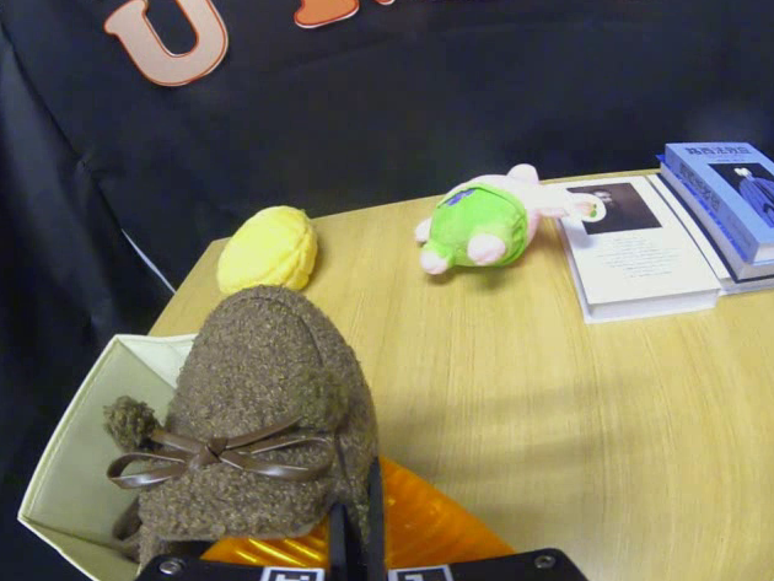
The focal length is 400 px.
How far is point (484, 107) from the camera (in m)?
0.628
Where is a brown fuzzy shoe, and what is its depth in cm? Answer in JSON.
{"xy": [262, 402], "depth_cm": 13.0}
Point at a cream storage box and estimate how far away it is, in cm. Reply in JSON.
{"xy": [82, 451], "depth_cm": 29.1}
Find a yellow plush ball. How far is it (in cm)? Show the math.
Location: (268, 251)
Edge pixels: (220, 254), (318, 245)
Size in the image = √((318 − 220)² + (254 − 245)²) = 98 px
Physical size ≈ 15.2 cm
Depth = focal length × physical size ÷ size in the image = 400 × 15.2 ÷ 98 = 62.0 cm
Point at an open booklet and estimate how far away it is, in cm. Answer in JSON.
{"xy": [644, 258], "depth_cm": 38.0}
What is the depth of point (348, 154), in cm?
76.6
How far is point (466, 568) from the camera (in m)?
0.065
